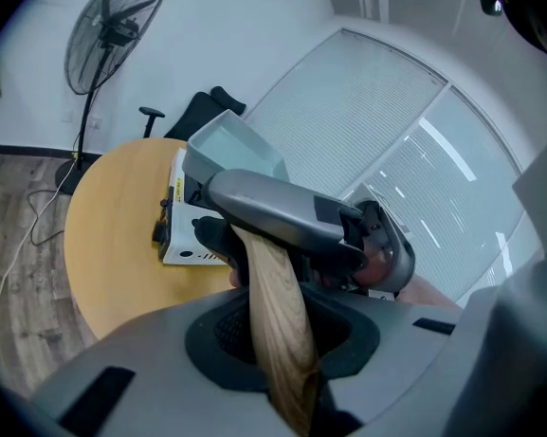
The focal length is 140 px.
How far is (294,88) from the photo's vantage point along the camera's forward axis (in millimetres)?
895

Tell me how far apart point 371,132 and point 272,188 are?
3.291ft

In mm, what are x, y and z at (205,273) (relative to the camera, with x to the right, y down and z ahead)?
(-140, 114, 269)

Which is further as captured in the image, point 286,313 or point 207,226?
point 207,226

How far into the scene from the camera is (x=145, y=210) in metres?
0.25

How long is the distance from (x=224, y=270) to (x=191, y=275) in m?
0.08

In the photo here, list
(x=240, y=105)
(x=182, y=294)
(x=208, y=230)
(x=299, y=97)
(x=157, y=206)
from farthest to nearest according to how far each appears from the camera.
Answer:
(x=240, y=105) > (x=299, y=97) > (x=157, y=206) > (x=182, y=294) > (x=208, y=230)

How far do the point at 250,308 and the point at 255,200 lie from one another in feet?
0.20

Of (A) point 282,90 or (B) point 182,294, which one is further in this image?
(A) point 282,90

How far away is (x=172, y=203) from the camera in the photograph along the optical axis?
0.23m

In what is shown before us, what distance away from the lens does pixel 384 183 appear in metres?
0.69

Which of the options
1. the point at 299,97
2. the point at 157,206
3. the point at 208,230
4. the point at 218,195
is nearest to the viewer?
the point at 218,195

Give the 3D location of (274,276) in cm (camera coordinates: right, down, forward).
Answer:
(0.0, 3.2, 7.6)

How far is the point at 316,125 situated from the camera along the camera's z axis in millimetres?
850

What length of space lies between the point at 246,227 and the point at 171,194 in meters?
0.25

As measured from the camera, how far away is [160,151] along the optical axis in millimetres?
392

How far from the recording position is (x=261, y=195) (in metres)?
0.07

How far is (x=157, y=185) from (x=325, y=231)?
1.374 feet

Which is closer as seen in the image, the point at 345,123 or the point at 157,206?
the point at 157,206

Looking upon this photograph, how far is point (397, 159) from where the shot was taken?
637mm

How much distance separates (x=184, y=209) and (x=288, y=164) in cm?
85.8

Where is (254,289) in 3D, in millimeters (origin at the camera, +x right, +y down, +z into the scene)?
(-11, 40, 75)

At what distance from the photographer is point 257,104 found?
3.493 ft
